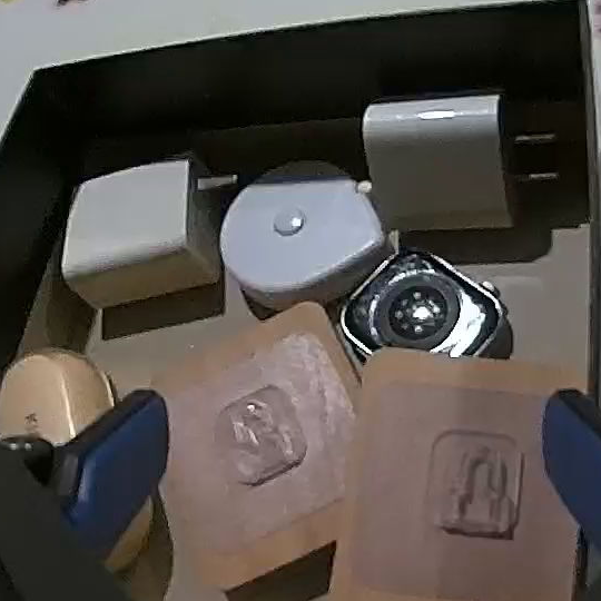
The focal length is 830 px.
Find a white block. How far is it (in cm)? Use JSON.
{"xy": [144, 237], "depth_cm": 27.0}
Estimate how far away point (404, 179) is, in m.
0.252
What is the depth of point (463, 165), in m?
0.244
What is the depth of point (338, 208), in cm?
26.8
